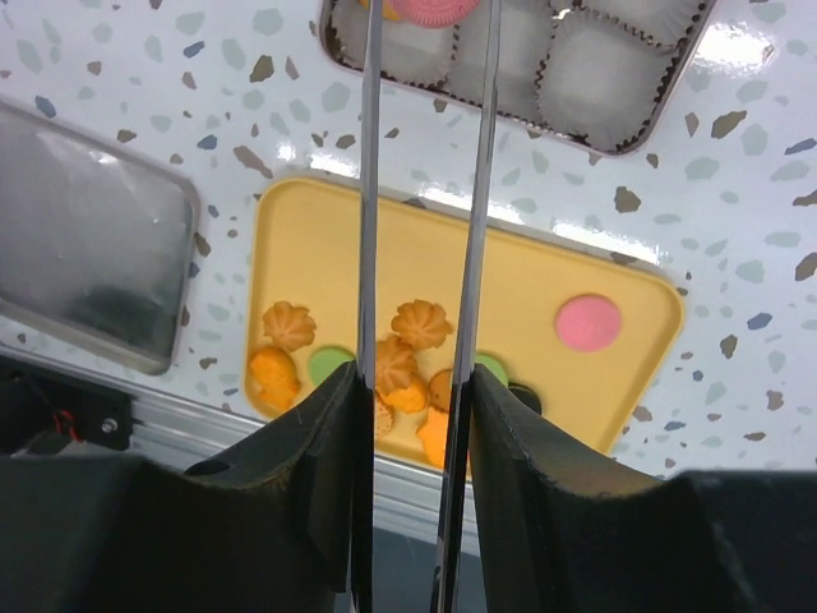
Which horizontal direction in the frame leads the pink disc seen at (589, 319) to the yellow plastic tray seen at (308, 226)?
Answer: left
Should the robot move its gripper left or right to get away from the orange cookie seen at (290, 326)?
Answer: right
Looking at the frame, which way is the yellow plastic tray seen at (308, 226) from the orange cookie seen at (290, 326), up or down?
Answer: up
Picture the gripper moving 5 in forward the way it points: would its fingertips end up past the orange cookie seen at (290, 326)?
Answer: no
